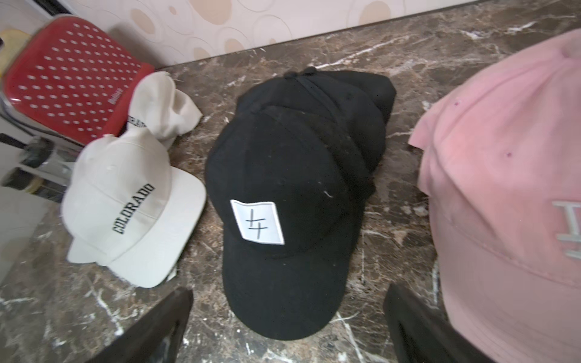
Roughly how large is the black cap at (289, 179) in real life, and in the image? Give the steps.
Real span ≈ 27.1 cm
Edges: (246, 324), (321, 74)
Span in the image = √((321 − 246)² + (324 − 74)²) = 261 px
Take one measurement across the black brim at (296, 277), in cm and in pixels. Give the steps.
Real span ≈ 15.2 cm
Edges: (224, 290), (348, 268)
Span in the image = √((348 − 224)² + (290 − 268)²) = 126 px
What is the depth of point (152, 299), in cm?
29.9
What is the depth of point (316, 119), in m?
0.184
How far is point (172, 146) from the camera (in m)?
0.431
